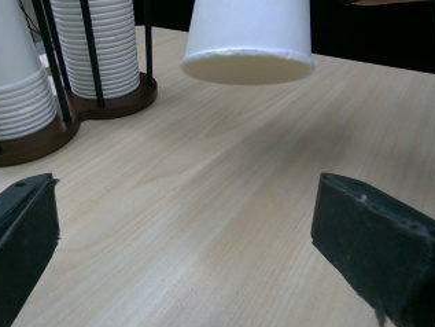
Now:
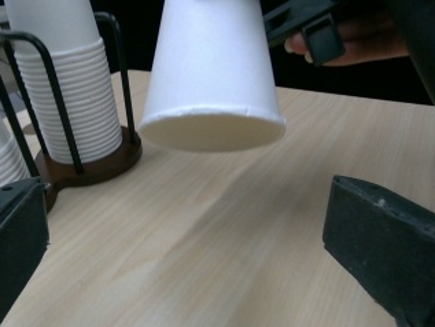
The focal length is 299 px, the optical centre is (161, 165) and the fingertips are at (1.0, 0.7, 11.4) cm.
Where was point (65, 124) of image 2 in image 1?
[92, 59]
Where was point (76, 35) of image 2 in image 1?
out of view
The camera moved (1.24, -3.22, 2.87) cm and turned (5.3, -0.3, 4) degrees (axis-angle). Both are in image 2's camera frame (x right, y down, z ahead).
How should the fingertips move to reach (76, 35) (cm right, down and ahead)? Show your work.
In image 1: out of view, so can't triangulate
Estimated depth ≈ 22.9 cm
Right of the camera = (x − centre x) × depth / focal length = (76 − 161) × 22.9 / 299 = -6.5 cm
Down from the camera = (y − centre y) × depth / focal length = (35 − 165) × 22.9 / 299 = -10.0 cm
From the fingertips = (right, down, depth) − fingertips = (-6.5, -10.0, 22.9) − (1.0, 0.7, 11.4) = (-7.5, -10.7, 11.5) cm
If I closed now, would that point be between the fingertips? no
